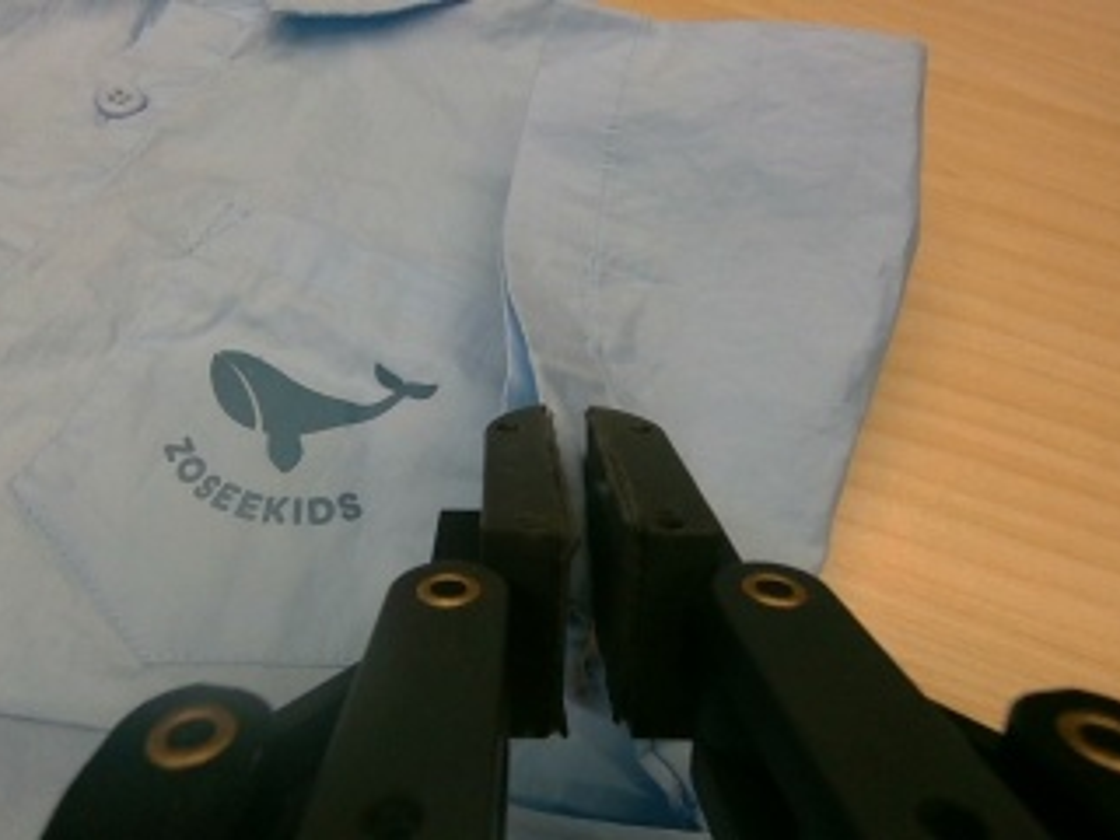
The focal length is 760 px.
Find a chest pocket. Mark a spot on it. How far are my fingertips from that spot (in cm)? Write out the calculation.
Where the fingertips would meet: pixel (559, 463), depth ≈ 11.2 cm
Chest pocket: pixel (239, 481), depth ≈ 14.7 cm
Ahead = object depth - fingertip depth = 14.7 - 11.2 = 3.5 cm
Right of the fingertips ≈ -5.9 cm
Down from the fingertips ≈ 0.5 cm
Distance = √(ahead² + right² + down²) = √(3.5² + (-5.9)² + 0.5²) = 6.9 cm
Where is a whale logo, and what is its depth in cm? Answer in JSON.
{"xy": [267, 400], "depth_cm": 15.4}
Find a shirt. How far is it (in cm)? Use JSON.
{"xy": [194, 246], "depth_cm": 17.0}
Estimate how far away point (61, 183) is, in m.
0.178
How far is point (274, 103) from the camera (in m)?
0.195
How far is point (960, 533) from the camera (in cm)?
15.9
